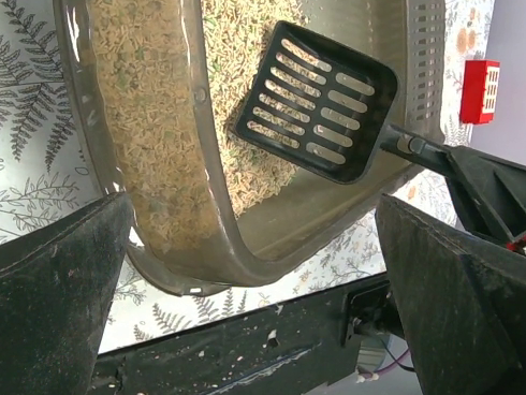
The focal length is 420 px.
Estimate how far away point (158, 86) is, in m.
0.176
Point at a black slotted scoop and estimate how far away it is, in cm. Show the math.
Pixel: (320, 100)
Endpoints: (255, 76), (444, 160)
Size in pixels = √((444 - 255)² + (160 - 76)²) = 207 px
Actual size ≈ 16.8 cm
Distance from the camera = focal length × actual size / size in pixels = 420 × 16.8 / 207 = 34.1 cm
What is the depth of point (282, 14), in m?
0.350
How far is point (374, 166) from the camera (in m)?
0.423
